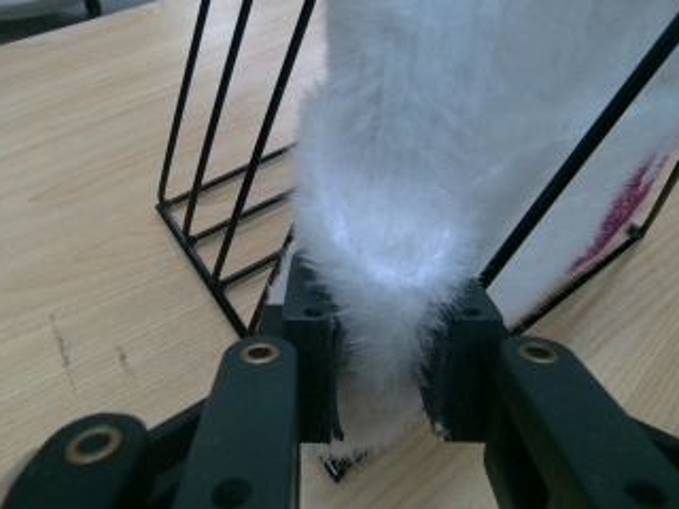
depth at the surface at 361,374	8.9 cm.
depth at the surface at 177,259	22.2 cm.
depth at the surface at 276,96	16.0 cm.
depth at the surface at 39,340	19.5 cm.
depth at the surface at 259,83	31.1 cm.
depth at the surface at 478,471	17.0 cm.
